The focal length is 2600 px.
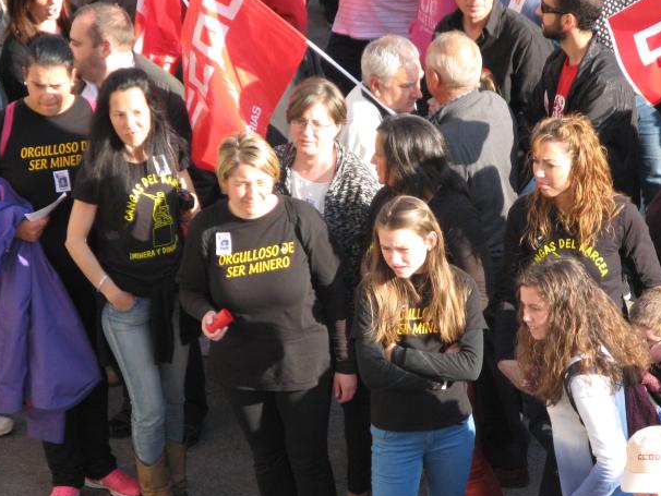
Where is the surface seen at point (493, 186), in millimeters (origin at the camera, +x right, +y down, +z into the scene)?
(723, -271, 11502)

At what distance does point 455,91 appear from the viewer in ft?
38.4

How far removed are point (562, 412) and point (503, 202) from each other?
2.88m

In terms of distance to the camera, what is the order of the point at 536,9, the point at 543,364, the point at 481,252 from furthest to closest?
the point at 536,9 > the point at 481,252 > the point at 543,364

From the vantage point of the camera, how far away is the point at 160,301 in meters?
11.4

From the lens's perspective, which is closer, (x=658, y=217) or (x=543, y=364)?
(x=543, y=364)

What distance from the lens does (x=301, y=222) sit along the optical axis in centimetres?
1055

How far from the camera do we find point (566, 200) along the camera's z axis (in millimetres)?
10208

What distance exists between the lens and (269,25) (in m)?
12.3

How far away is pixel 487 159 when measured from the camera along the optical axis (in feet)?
37.6

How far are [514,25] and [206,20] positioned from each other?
1.86 m

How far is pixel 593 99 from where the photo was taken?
12.3 m

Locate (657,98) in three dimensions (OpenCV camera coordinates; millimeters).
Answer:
(1460, -668, 11589)

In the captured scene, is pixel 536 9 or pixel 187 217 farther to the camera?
pixel 536 9

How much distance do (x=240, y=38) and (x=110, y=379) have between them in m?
3.07

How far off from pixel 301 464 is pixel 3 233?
1.88m

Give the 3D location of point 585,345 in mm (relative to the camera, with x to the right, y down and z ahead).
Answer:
(852, 325, 8664)

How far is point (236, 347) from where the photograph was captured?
418 inches

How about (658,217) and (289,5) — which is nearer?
(658,217)

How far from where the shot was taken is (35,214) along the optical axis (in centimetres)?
1188

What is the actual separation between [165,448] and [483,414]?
1.75 metres

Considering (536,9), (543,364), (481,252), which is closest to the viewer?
(543,364)

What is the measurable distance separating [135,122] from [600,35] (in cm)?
391
